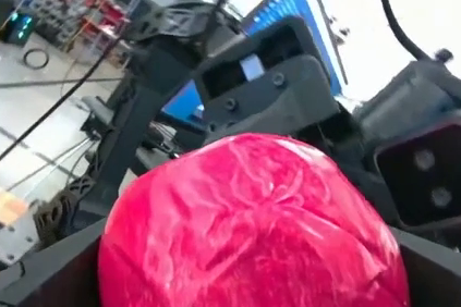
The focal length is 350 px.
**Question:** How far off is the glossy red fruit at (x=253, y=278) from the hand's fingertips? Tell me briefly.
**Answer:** Measured from the fingertips, the glossy red fruit at (x=253, y=278) is 4.1 cm away.

